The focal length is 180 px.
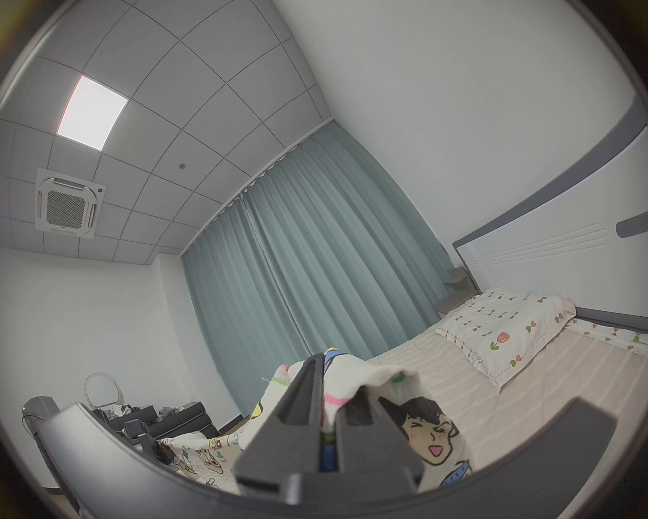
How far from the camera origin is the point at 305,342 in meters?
1.801

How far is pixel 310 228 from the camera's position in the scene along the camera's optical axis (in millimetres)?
1925

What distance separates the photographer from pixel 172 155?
4.436ft

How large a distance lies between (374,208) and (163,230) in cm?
289.2

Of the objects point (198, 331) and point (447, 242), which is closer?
point (447, 242)

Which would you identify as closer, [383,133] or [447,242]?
[383,133]

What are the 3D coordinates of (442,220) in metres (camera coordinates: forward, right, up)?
(1.195, 0.893, 0.296)

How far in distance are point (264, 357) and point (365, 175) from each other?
236.9 centimetres

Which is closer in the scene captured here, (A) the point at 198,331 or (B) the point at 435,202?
(B) the point at 435,202

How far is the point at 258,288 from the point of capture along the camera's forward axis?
2054 mm

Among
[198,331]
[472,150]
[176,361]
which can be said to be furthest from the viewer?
[198,331]

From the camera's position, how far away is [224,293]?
2260 mm

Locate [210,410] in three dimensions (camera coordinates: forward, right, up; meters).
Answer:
(1.709, -1.540, -2.040)

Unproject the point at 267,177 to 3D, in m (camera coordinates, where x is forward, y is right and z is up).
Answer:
(2.240, -0.759, 1.102)

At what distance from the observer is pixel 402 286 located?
1574 mm

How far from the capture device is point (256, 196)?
225.5cm

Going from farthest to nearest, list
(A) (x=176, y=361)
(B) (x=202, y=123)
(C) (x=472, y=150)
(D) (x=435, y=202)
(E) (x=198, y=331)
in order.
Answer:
1. (E) (x=198, y=331)
2. (A) (x=176, y=361)
3. (B) (x=202, y=123)
4. (D) (x=435, y=202)
5. (C) (x=472, y=150)

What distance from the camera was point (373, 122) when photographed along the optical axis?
1.164 metres

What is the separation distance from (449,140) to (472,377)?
3.198 ft

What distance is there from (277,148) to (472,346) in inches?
103.89

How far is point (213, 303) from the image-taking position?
2.334 meters

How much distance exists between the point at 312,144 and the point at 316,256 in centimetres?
143.8

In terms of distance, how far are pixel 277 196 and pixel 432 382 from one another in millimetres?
2260
